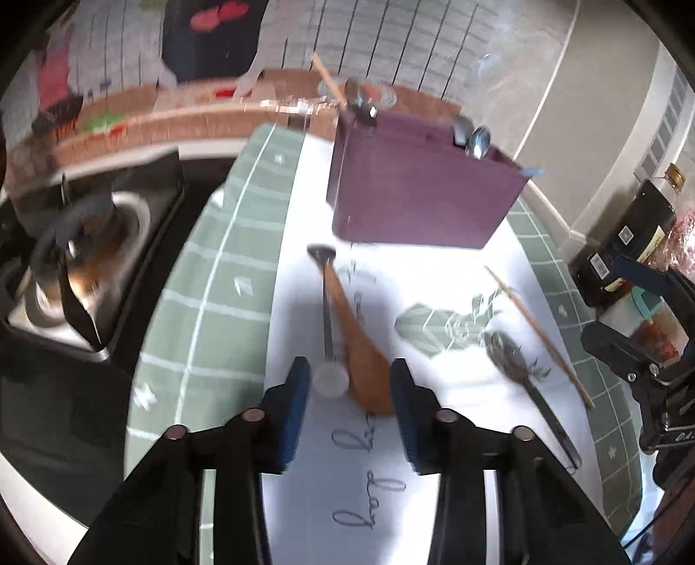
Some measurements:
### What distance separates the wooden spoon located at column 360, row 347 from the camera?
7.0 inches

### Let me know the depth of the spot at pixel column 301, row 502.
4.5 inches

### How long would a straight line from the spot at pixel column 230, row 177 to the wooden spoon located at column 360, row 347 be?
8.5 inches

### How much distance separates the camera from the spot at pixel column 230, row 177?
9.5 inches

